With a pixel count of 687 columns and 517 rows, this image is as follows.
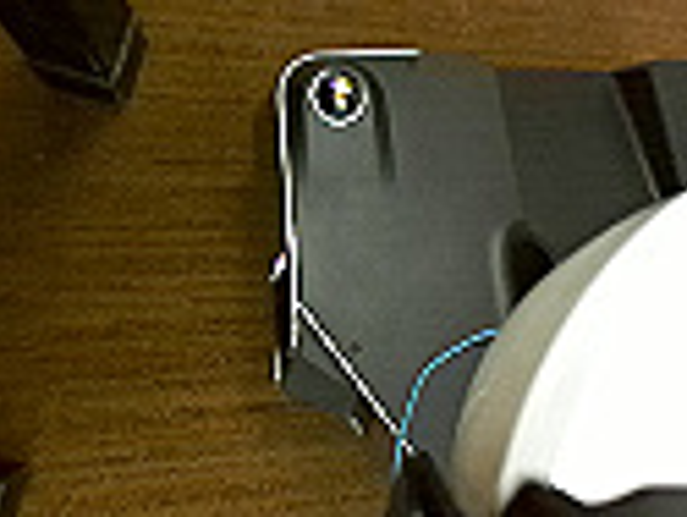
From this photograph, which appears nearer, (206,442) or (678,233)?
(678,233)

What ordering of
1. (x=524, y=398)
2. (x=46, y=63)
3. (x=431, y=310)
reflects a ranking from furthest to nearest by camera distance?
(x=46, y=63) > (x=431, y=310) > (x=524, y=398)

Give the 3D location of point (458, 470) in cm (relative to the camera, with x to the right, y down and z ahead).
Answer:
(3.0, 5.5, 12.9)

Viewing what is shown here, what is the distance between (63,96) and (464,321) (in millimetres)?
624

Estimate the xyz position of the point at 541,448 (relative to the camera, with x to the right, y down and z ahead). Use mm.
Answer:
(48, 46, 118)

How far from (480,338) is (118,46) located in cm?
54.9

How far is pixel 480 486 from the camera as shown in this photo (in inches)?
4.54

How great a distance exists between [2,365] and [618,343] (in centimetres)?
75.0

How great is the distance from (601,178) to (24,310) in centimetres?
73.0

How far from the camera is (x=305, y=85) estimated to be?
18.43 inches

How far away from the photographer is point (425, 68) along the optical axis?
501 mm

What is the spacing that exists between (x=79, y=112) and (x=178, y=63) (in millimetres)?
151

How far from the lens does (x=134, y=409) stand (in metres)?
0.676

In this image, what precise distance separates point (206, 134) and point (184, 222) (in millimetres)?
131

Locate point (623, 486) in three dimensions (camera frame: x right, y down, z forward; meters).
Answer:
(0.073, 0.060, 0.126)

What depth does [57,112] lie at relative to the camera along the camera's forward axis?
70.4 centimetres

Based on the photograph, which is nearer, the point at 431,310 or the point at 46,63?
the point at 431,310

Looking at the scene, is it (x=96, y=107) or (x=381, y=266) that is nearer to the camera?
(x=381, y=266)

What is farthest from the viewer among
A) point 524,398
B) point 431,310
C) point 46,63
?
point 46,63

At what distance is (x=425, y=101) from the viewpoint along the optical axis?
0.498 metres

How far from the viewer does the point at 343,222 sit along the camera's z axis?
46.1cm

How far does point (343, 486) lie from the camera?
70.3 cm

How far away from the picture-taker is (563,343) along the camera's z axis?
4.42 inches
